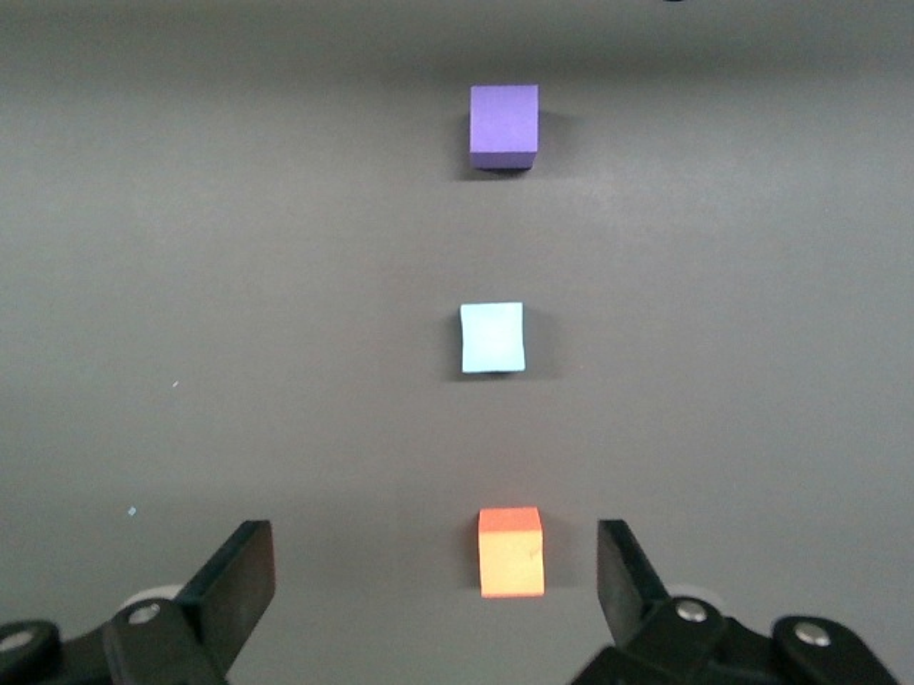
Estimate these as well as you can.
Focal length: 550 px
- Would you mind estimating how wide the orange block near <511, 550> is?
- Just about 2.4 in.
